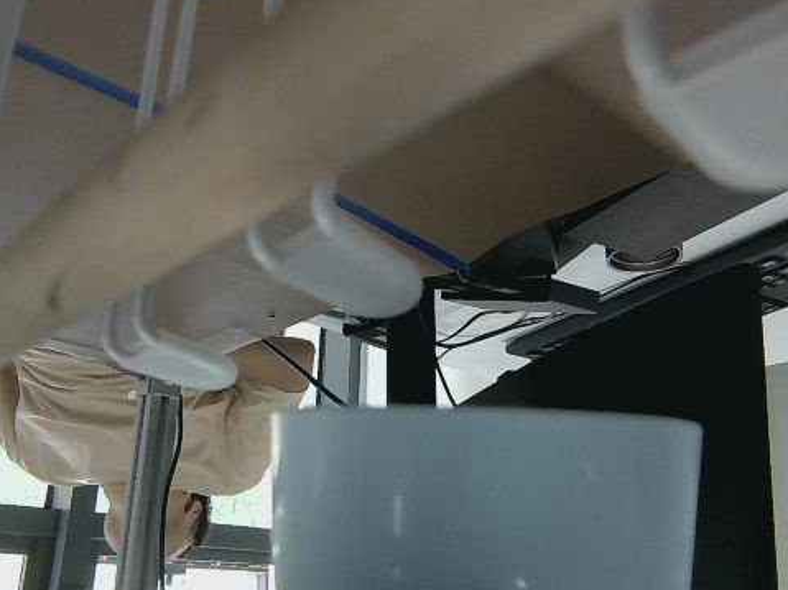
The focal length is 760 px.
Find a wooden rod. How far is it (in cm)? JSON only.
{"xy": [377, 50], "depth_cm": 5.5}
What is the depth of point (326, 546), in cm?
11.9
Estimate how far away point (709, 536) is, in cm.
38.2
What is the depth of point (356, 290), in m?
0.128
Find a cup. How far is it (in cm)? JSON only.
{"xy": [482, 562], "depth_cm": 10.8}
